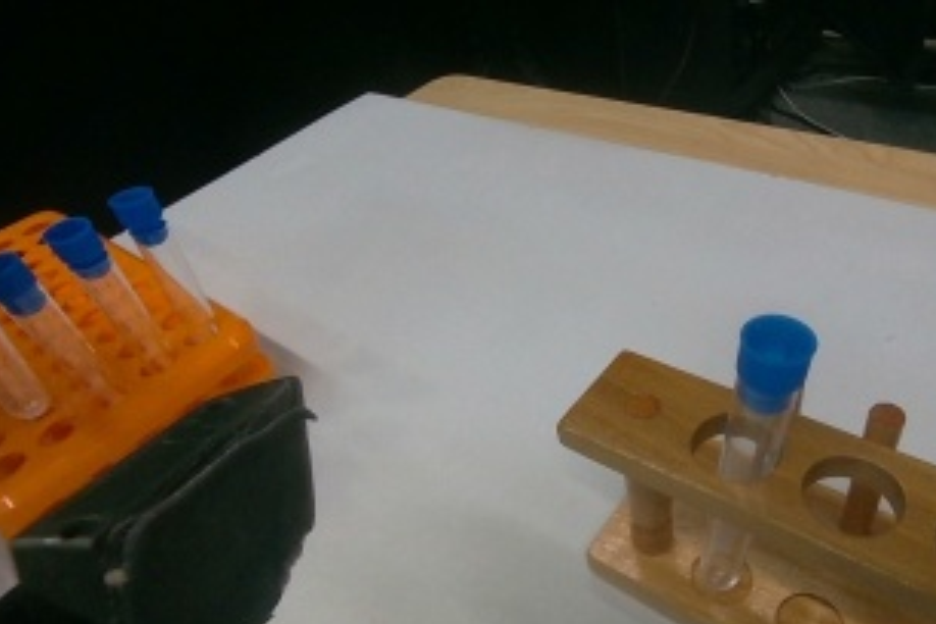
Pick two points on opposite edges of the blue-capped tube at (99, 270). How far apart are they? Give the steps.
Real size ≈ 6.9 cm
Edge pixels: (61, 222), (167, 356)
Apparent size = √((167 - 61)² + (356 - 222)²) = 171 px
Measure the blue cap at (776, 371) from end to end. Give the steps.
Real size ≈ 2.1 cm
Edge pixels: (776, 316), (776, 411)
Apparent size = 411 - 316 = 95 px
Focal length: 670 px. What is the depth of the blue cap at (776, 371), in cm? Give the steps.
Depth = focal length · real size / apparent size = 670 · 2.1 / 95 = 14.8 cm
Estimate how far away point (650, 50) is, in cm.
149.1
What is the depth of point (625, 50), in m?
1.495
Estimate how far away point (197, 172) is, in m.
1.051
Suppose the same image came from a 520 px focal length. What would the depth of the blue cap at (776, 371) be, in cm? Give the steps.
Depth = focal length · real size / apparent size = 520 · 2.1 / 95 = 11.5 cm
